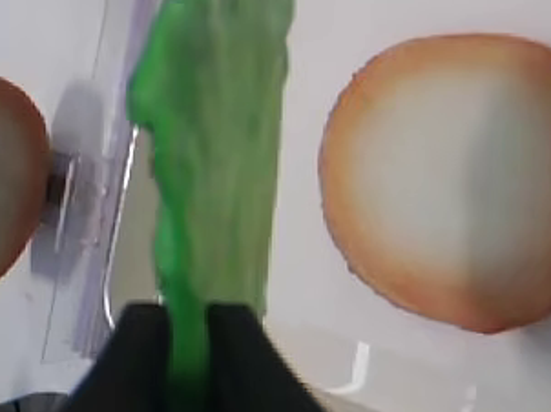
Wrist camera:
<question>Camera-to-lettuce at 219,119 range? Report lengths in inches. Tell me briefly.</question>
<answer>Its depth is about 4.7 inches.</answer>
<question>Calculate the distance from pixel 110,13 to pixel 398,194. Report lengths in inches. Tell me briefly.</question>
<answer>~6.3 inches</answer>
<question>Tell which is farther away: pixel 62,381 or pixel 281,369. Tell me briefly.</question>
<answer>The farther one is pixel 62,381.</answer>
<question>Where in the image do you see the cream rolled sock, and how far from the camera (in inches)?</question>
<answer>I don't see any cream rolled sock in this image.</answer>
